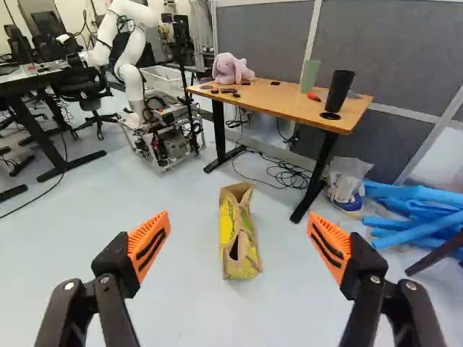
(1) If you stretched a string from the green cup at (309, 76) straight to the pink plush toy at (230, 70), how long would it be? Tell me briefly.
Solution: approx 20.7 in
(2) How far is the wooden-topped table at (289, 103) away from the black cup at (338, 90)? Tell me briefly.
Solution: I'd say 9.5 in.
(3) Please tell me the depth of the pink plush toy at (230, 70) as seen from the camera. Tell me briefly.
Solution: About 46.6 in from the camera.
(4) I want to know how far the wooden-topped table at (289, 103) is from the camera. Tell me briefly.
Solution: The depth is 36.8 in.
